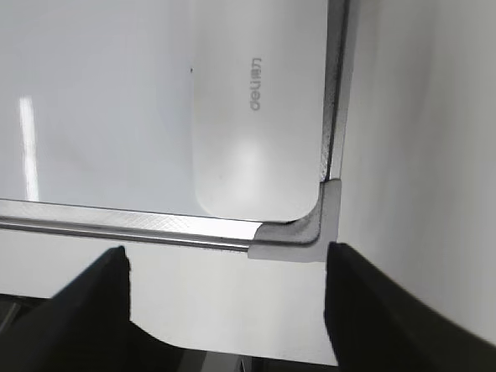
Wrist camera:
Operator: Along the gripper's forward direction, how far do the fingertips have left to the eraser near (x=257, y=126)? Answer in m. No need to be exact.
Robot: 0.09 metres
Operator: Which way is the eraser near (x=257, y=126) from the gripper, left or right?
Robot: right
